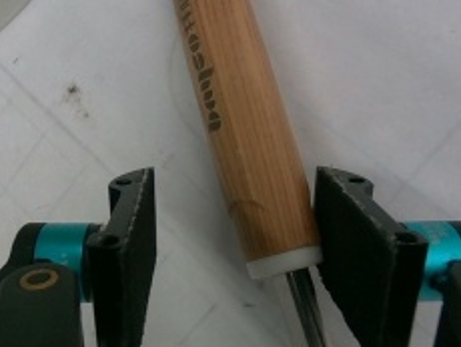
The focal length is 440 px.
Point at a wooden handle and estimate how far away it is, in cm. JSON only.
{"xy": [245, 117], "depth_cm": 10.6}
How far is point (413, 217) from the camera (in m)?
0.104
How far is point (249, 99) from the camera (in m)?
0.107
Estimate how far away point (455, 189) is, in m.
0.101
